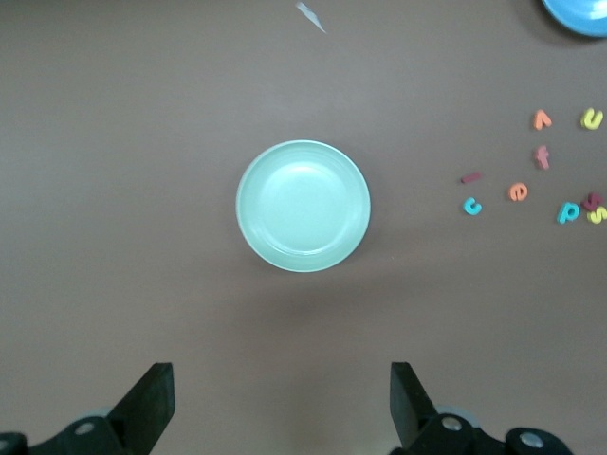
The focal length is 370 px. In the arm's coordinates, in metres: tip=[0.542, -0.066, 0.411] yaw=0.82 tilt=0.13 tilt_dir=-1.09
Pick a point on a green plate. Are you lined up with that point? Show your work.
Green plate: at (302, 198)
Spot straight below the gripper: (310, 217)
Error right in the image ≈ -0.012 m
Error up in the image ≈ 0.028 m
Image right, in the arm's axes = (cos(yaw), sin(yaw)) = (cos(0.82), sin(0.82)) = (0.682, 0.731)
Image up, in the arm's axes = (-sin(yaw), cos(yaw)) = (-0.731, 0.682)
Move = error right · image right + error up · image up = -0.012 · (0.682, 0.731) + 0.028 · (-0.731, 0.682) = (-0.029, 0.010) m
New position = tip + move = (0.542, -0.066) + (-0.029, 0.010) = (0.513, -0.056) m
Distance to move = √((-0.029)² + 0.010²) = 0.031 m
Lined up (within 0.02 m)? 0.031 ≥ 0.02, so no
